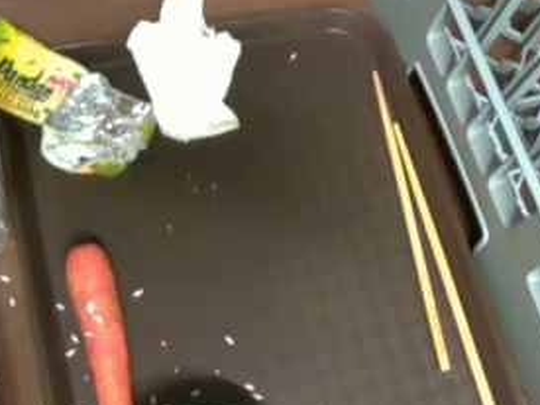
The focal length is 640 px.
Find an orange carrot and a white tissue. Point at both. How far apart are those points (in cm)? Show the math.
Orange carrot: at (89, 272), depth: about 40.1 cm
White tissue: at (185, 52), depth: about 45.6 cm
Gap across the image: about 16.2 cm
Depth gap = 45.6 - 40.1 = 5.5 cm
Distance = sqrt(gap across the image^2 + depth gap^2) = sqrt(16.2^2 + 5.5^2) = 17.1 cm
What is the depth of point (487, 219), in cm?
45.0
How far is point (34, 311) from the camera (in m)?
0.410
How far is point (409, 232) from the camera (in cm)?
47.7
